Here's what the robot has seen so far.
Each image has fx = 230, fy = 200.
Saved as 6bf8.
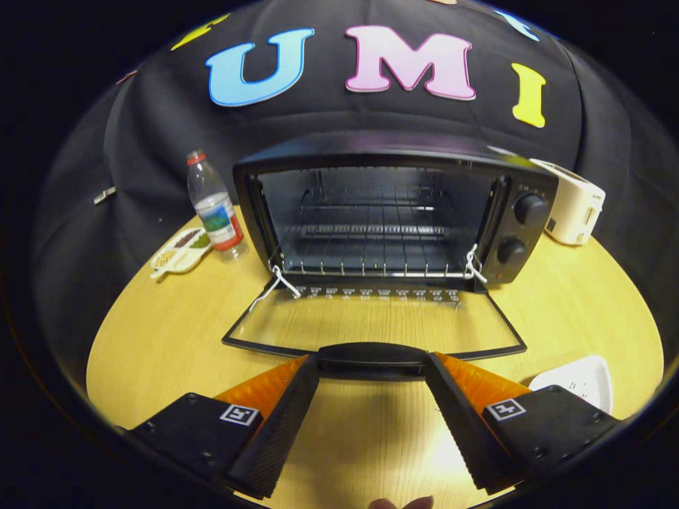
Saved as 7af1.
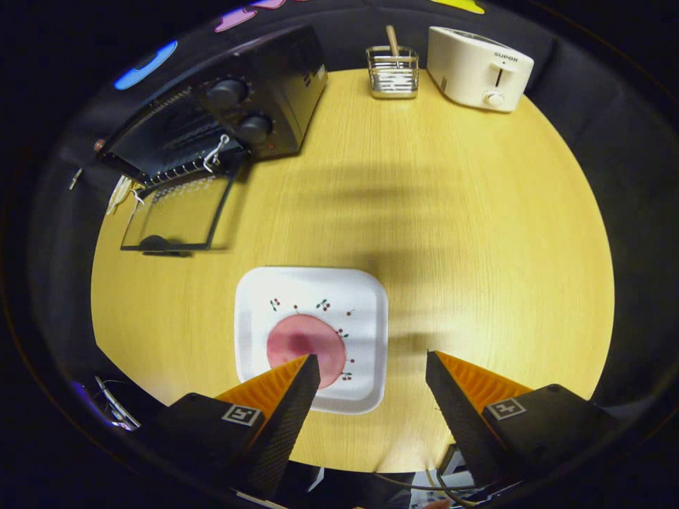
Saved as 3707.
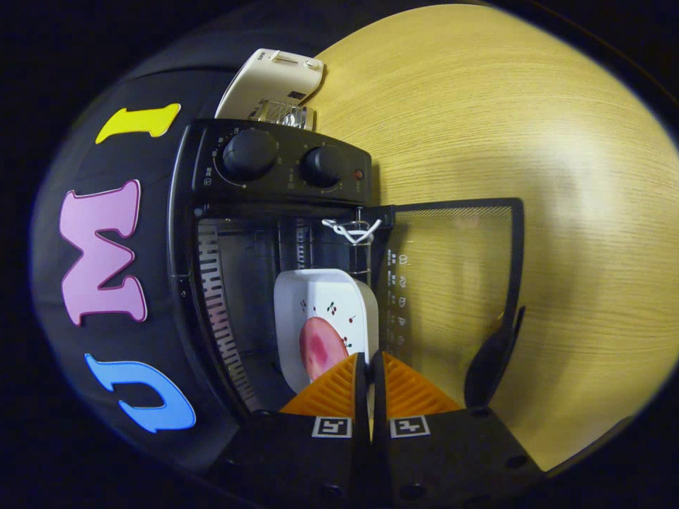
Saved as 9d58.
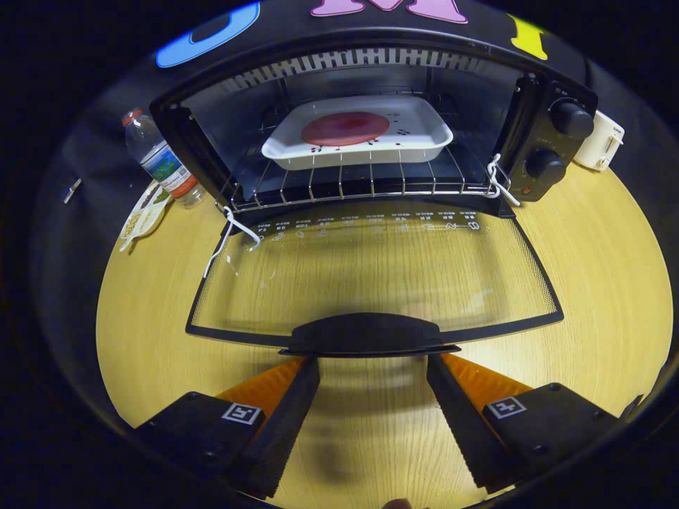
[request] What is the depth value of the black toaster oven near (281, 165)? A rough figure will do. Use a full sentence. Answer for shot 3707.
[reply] Along the camera's viewing axis, the black toaster oven near (281, 165) is 151 mm out.
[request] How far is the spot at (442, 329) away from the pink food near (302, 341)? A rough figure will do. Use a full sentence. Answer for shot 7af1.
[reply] The 3D distance between the spot at (442, 329) and the pink food near (302, 341) comes to 147 mm.
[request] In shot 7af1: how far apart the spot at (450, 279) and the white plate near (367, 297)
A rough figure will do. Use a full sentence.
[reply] The distance separating the spot at (450, 279) and the white plate near (367, 297) is roughly 87 mm.
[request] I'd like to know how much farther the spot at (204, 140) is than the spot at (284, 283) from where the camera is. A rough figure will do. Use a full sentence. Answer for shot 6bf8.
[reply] The front-to-back separation from the spot at (284, 283) back to the spot at (204, 140) is 205 mm.
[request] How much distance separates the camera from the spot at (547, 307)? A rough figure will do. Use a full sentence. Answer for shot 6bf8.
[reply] The estimated depth of the spot at (547, 307) from the camera is 225 mm.
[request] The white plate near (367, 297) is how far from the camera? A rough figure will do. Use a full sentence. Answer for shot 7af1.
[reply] From the lens, the white plate near (367, 297) is about 222 mm away.
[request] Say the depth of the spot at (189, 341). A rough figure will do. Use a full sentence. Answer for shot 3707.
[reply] The spot at (189, 341) sits 133 mm from the camera.
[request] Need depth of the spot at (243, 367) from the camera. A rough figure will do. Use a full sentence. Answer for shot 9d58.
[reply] The spot at (243, 367) lies at roughly 169 mm from the camera.
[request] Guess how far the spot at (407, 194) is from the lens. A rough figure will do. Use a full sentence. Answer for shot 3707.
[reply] The distance between the camera and the spot at (407, 194) comes out to 187 mm.
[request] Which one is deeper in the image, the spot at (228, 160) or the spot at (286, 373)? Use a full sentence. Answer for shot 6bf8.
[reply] Checking the spot at (286, 373) against the spot at (228, 160), the farther from the camera turns out to be the spot at (228, 160).
